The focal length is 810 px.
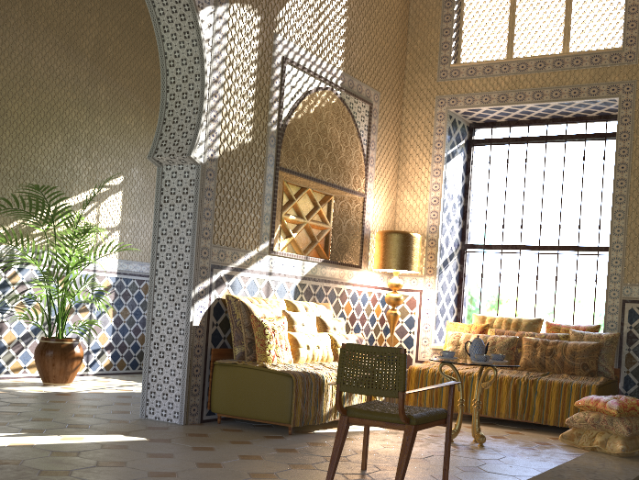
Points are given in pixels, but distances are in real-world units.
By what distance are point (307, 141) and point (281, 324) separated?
116 inches

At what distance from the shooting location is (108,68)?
15405mm

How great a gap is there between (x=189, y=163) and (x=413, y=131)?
17.3 ft

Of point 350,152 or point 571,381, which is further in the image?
point 350,152

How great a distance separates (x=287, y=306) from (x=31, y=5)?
698 centimetres

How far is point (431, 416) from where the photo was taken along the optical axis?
6.82m

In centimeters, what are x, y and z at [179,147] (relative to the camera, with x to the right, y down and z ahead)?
(-165, -109, 988)

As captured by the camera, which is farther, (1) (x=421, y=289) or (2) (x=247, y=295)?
(1) (x=421, y=289)

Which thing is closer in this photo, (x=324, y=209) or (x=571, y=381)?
(x=571, y=381)

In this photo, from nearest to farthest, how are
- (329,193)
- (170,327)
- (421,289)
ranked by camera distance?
1. (170,327)
2. (329,193)
3. (421,289)

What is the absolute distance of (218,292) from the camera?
33.3ft

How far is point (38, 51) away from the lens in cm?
1415

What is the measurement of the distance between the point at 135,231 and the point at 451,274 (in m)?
6.18

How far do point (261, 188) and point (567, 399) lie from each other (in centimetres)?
500

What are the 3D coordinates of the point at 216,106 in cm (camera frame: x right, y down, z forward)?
(-123, -161, 1010)

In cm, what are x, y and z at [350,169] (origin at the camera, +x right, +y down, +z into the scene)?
(49, -109, 1273)

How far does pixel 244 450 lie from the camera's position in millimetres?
8153

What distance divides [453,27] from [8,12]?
719cm

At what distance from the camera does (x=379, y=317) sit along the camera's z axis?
13.6m

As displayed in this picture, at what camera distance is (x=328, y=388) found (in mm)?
9757

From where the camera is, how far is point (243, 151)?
10532mm

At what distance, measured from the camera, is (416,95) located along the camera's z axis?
14.1m

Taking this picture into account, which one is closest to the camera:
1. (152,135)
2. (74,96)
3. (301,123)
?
(301,123)
